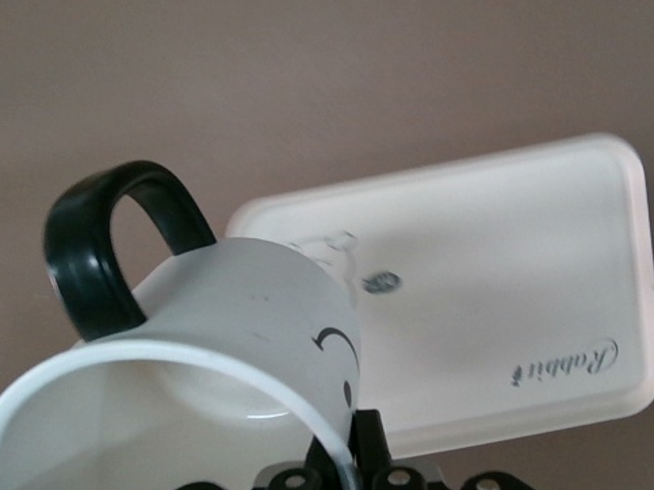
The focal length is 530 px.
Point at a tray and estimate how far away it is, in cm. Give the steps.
Position in the image: (519, 275)
Edge pixels: (428, 167), (481, 444)
Size in pixels = √((481 - 428)² + (444 - 167)²) = 282 px
Real size ≈ 22.4 cm
Distance from the camera = focal length × real size / size in pixels = 530 × 22.4 / 282 = 42.1 cm
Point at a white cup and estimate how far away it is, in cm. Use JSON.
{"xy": [228, 317], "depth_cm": 12.6}
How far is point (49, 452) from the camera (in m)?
0.146
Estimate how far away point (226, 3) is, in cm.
36.3
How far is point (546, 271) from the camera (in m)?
0.399
